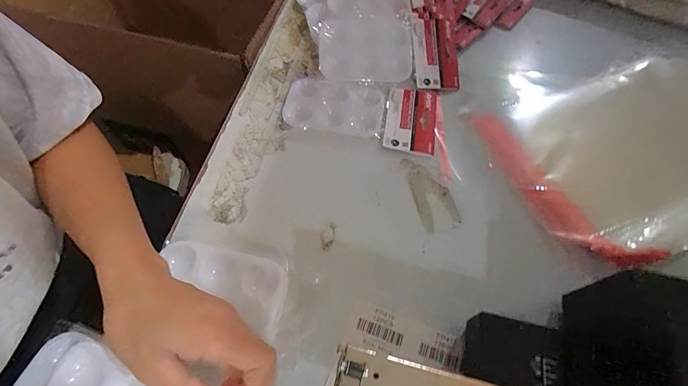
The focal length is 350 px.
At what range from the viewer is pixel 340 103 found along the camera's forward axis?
44.2 cm

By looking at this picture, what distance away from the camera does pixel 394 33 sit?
0.476 metres

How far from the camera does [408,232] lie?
0.374 metres

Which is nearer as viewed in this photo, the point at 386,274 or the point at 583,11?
the point at 386,274

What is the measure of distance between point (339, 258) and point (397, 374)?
16.0 centimetres

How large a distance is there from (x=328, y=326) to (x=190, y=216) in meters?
0.185

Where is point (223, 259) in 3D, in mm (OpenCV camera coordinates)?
(-114, 63, 328)

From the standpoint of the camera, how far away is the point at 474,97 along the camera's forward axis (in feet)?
1.600

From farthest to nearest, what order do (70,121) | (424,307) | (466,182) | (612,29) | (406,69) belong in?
1. (612,29)
2. (406,69)
3. (466,182)
4. (424,307)
5. (70,121)

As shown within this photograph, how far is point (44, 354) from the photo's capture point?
28.2 cm

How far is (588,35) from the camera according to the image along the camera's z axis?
0.529 metres

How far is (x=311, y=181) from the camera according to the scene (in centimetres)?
39.6

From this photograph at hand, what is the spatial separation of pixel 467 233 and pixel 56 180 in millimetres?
376

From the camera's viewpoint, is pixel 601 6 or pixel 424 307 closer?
pixel 424 307

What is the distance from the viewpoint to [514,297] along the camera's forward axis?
0.335m

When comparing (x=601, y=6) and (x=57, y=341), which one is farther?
(x=601, y=6)

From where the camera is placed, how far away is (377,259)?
0.356 m

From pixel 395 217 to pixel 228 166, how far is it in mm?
202

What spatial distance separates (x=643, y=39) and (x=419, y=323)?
580 mm

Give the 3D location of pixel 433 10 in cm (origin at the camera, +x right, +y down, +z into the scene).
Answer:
(13.2, -27.0, 51.1)

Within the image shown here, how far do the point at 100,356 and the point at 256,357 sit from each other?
11.1cm

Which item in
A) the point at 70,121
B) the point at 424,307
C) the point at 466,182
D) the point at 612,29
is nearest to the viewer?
the point at 70,121

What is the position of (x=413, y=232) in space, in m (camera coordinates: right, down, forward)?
(0.076, 0.043, 0.375)
